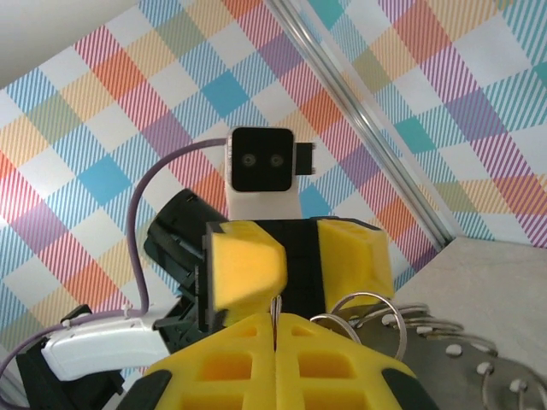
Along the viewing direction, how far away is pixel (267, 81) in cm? roughly 83.8 cm
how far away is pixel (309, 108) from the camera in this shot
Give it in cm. roughly 85.8 cm
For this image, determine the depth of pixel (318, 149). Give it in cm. roughly 86.3 cm
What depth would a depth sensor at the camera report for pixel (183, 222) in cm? roughly 27.5 cm
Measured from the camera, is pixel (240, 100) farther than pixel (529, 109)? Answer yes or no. yes
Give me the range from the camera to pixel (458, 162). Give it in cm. roughly 69.8 cm
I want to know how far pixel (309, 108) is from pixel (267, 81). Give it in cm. roughly 12.6 cm
